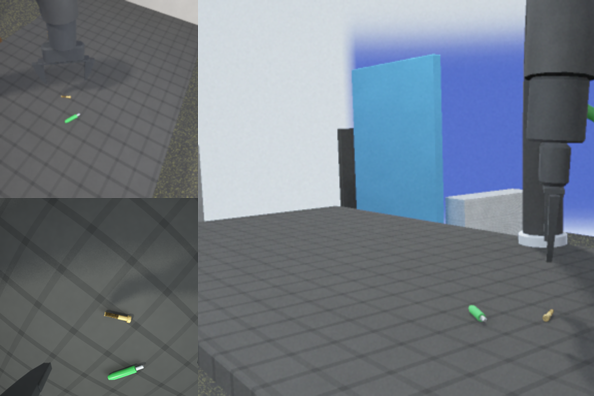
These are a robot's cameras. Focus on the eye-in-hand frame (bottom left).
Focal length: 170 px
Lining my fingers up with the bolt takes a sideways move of 2 mm left.
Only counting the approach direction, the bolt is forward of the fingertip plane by 74 mm.
